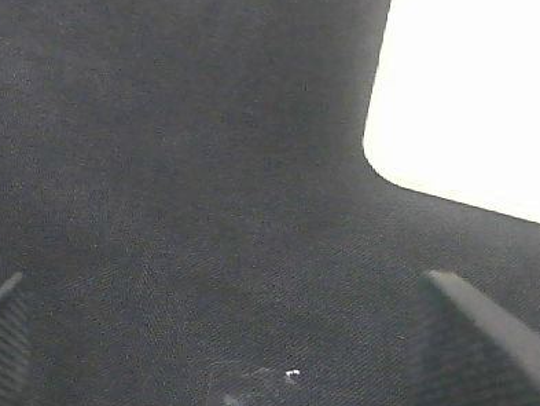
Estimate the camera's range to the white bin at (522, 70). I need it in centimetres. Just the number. 34.3
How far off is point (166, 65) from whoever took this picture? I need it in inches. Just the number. 19.5
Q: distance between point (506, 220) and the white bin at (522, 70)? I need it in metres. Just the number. 0.133
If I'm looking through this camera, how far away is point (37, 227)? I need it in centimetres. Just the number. 40.5
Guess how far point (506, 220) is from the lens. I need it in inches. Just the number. 17.7
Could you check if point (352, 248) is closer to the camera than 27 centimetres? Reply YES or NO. NO
